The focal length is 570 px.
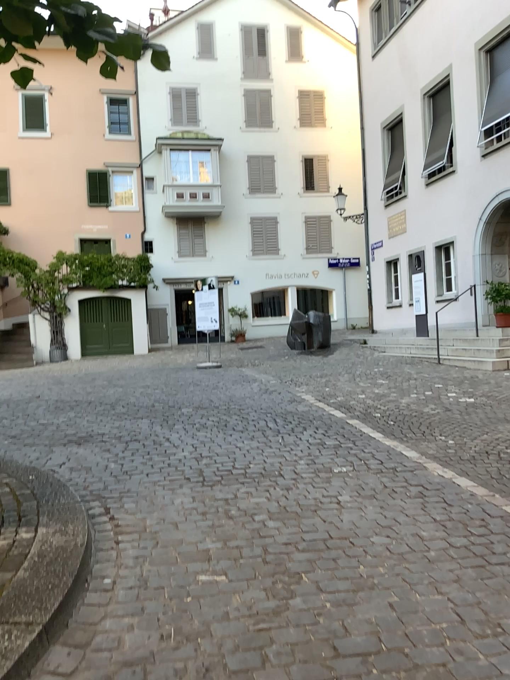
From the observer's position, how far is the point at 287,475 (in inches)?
178

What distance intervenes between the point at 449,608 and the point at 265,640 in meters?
0.88

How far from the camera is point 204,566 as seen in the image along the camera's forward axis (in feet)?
9.59

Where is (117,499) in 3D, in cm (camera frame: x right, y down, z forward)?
(-96, 117, 394)

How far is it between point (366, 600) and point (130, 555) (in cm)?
126

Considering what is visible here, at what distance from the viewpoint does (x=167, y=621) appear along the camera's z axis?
7.88 feet

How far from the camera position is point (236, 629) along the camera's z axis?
92.8 inches

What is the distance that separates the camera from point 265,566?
9.62ft

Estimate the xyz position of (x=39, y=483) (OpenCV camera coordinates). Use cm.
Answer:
(-153, 108, 403)

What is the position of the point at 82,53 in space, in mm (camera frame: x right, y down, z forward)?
(-923, -1504, 3039)

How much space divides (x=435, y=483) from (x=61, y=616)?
9.69ft

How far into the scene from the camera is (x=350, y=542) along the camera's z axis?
3.25 m

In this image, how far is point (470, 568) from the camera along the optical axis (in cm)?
296

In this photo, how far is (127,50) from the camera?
10.6 ft

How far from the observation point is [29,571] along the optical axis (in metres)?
2.65
